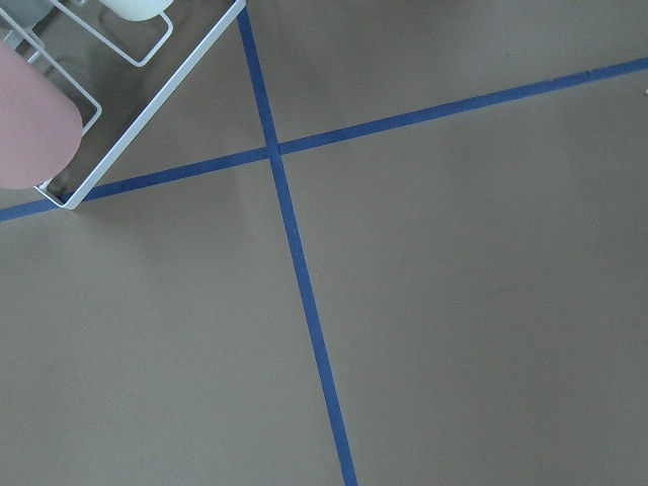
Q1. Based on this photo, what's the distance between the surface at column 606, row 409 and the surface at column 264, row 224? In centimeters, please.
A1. approx 31.4 cm

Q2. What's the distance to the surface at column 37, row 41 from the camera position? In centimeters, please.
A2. It's 39.6 cm away.

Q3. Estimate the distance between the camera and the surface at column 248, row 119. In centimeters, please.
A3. Depth: 39.4 cm.

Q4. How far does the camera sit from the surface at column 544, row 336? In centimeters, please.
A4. Depth: 38.1 cm.

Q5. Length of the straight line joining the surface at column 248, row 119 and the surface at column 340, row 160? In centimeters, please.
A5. That's roughly 8.4 cm.

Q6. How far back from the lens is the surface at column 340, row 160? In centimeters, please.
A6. Around 39.1 cm.

